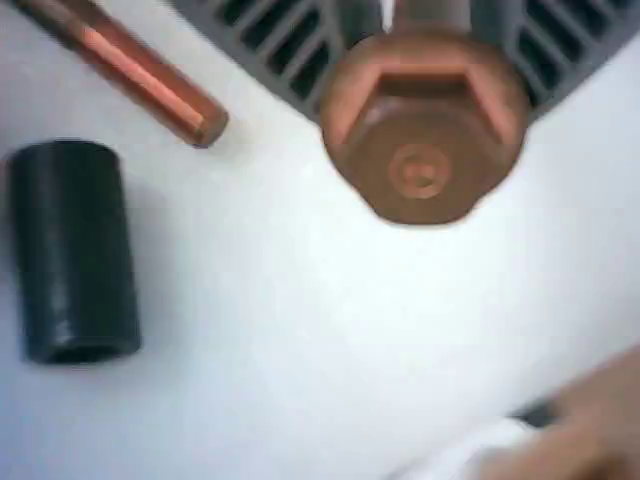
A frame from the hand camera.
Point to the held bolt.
(x=420, y=131)
